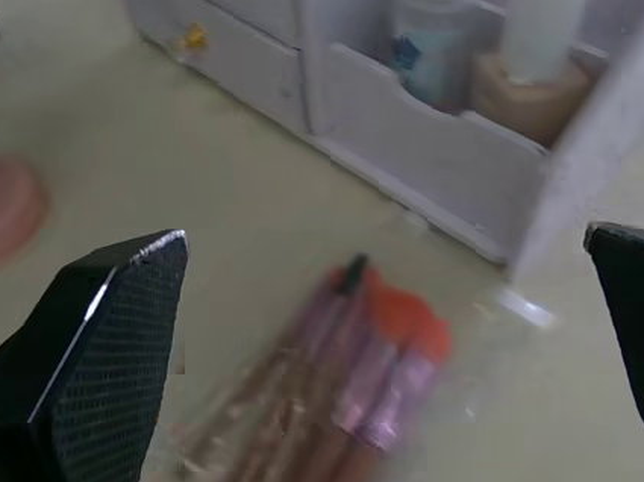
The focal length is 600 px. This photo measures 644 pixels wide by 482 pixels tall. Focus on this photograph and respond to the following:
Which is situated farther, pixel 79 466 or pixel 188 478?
pixel 188 478

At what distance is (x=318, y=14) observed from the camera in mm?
235

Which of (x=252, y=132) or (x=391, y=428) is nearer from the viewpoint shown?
(x=391, y=428)

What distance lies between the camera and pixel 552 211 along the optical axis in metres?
0.225

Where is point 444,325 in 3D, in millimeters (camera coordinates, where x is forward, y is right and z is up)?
(233, 48, -32)

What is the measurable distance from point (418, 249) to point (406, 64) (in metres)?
0.078

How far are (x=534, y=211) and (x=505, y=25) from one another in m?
0.068

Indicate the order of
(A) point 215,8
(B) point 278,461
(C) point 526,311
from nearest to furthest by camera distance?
1. (B) point 278,461
2. (C) point 526,311
3. (A) point 215,8

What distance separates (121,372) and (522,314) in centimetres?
19.1

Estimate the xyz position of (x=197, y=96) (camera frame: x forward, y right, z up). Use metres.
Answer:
(0.327, -0.069, 0.081)

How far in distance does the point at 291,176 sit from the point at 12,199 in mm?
129

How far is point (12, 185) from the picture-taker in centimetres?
27.6

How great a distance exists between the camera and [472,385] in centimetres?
21.8

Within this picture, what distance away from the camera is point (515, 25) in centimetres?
19.9

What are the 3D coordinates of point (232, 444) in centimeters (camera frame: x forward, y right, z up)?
(20.7, -3.0, -6.9)

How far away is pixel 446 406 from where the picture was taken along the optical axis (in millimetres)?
213

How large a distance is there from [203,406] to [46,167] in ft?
0.515

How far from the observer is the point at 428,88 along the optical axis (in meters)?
0.240

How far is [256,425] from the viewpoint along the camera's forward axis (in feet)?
0.688

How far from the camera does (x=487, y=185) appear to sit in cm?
22.4

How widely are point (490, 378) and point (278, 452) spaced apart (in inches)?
3.17

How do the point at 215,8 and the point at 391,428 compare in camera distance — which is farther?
the point at 215,8

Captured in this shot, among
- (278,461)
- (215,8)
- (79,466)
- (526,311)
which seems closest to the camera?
(79,466)
